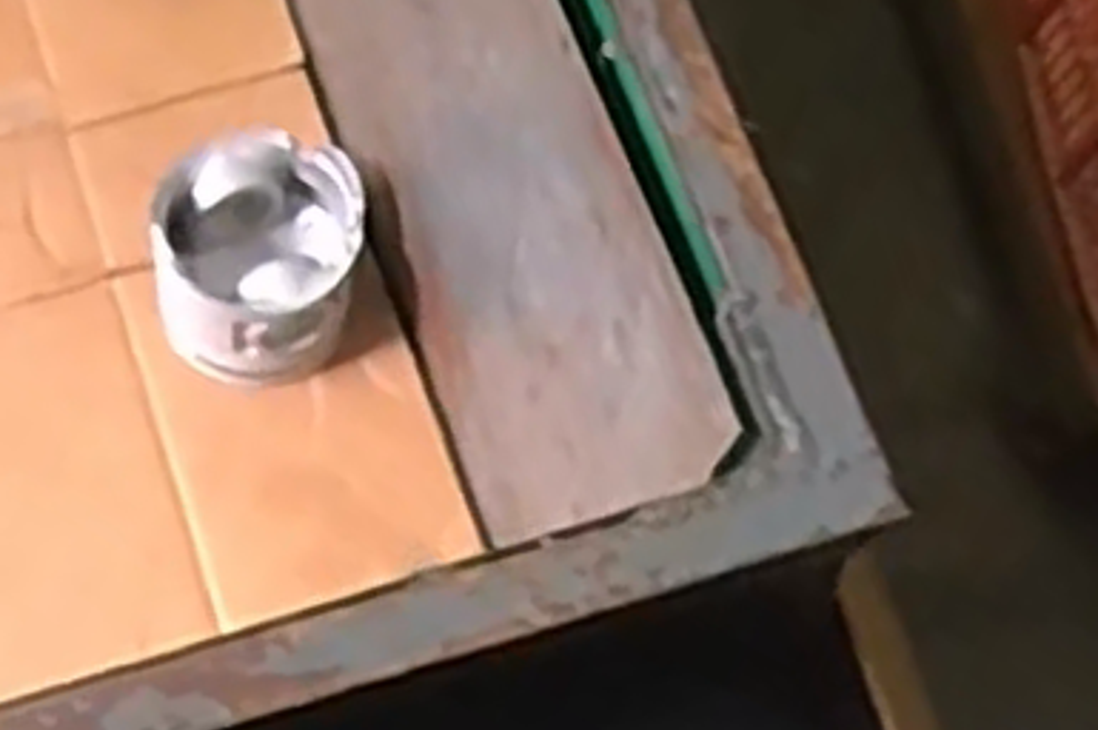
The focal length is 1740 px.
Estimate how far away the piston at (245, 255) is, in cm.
80.8
